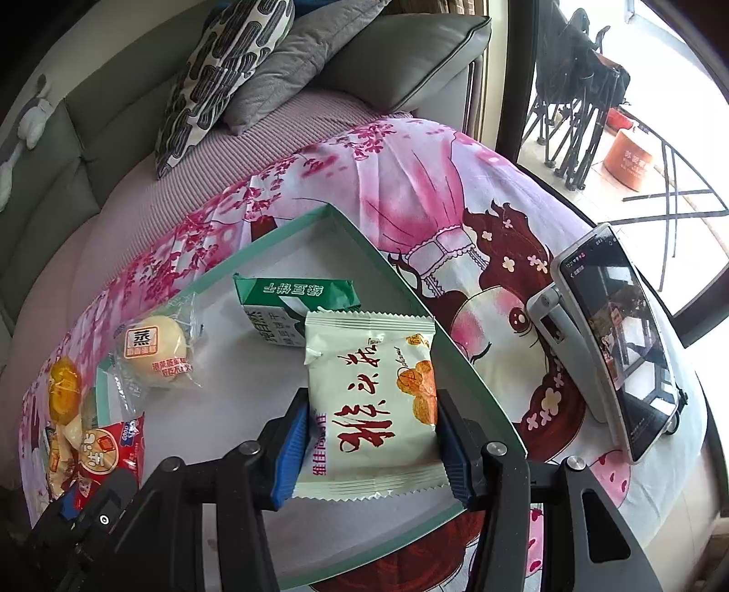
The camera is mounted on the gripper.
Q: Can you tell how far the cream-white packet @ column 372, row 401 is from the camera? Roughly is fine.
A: 0.10 meters
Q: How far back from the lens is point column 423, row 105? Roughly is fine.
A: 0.37 meters
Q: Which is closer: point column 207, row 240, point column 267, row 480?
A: point column 267, row 480
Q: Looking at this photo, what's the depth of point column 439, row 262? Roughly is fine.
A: 0.20 meters
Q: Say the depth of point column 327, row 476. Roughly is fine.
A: 0.09 meters
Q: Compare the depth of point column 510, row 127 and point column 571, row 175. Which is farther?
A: point column 571, row 175
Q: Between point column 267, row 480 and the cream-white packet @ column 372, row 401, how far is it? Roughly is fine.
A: 0.05 meters
